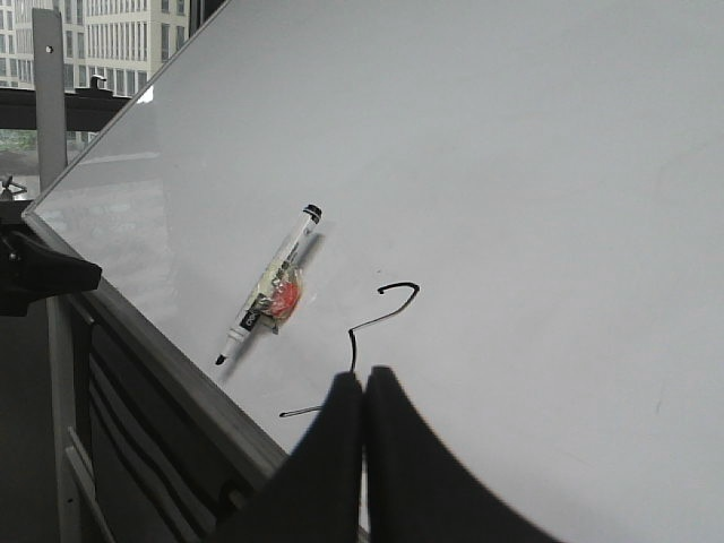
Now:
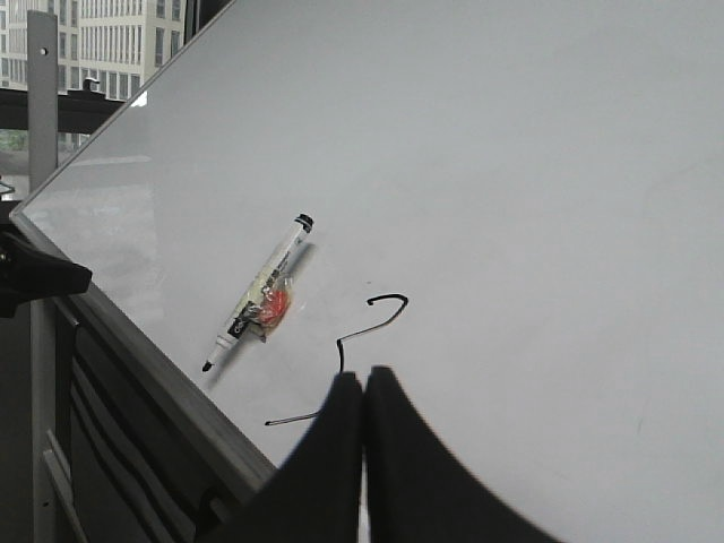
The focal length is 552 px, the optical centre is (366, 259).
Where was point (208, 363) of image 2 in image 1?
[222, 357]
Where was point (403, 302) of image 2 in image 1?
[414, 290]
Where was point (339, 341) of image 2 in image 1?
[351, 331]
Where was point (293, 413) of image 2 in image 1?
[307, 404]
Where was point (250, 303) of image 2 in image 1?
[261, 296]
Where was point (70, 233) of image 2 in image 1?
[82, 232]
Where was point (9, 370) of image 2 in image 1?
[29, 369]
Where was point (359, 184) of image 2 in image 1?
[366, 173]
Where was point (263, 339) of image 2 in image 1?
[275, 331]
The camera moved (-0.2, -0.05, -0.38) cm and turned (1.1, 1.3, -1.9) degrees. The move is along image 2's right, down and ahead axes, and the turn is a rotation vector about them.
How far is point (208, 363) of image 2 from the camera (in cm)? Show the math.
In image 1: (222, 357)
Lens distortion: small
Without the rotation = (222, 357) rotated by (-1.1, -1.3, 1.9) degrees = (205, 364)
Shift in x = 205 - 208 = -3 px, too small to triangulate
Depth by eye: about 40.4 cm
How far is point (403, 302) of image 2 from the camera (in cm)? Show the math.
In image 1: (414, 290)
Lens distortion: small
Without the rotation = (414, 290) rotated by (-1.1, -1.3, 1.9) degrees = (400, 302)
Shift in x = 400 - 403 = -3 px, too small to triangulate
Depth by eye: about 36.9 cm
